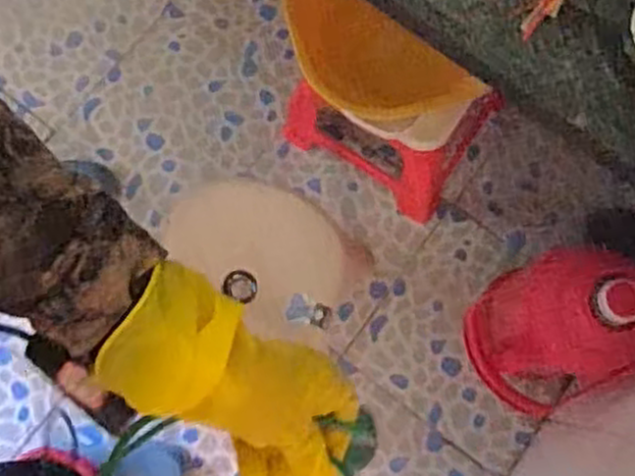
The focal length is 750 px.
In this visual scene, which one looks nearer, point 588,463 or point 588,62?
point 588,62

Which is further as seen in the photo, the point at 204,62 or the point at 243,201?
the point at 204,62

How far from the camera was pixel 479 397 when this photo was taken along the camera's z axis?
1.125 metres

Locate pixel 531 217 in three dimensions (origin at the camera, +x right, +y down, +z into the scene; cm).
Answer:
(33.7, -3.4, 117.2)

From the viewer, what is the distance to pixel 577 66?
466mm

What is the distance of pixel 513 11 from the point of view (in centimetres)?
47.3

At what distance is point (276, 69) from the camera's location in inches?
48.19

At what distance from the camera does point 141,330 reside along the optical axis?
0.358 m

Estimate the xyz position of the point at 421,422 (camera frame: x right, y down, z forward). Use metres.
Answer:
(0.153, 0.266, 1.120)

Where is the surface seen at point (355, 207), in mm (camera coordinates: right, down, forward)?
(61, -50, 1185)

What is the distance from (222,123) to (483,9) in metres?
0.787

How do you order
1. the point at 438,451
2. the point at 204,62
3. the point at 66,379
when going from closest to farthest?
the point at 66,379
the point at 438,451
the point at 204,62

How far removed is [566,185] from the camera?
1176mm

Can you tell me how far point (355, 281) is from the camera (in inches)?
45.90

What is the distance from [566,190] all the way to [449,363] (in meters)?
0.329

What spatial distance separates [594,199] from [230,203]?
1.949 ft

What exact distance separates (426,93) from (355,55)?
0.304 feet

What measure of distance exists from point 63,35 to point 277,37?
36.1cm

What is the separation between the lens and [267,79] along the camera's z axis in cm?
122.3

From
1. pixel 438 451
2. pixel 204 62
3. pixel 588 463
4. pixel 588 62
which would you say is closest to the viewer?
pixel 588 62

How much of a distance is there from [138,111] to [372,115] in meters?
0.514

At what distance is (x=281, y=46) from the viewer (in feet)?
4.037

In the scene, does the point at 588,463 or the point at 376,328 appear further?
the point at 376,328
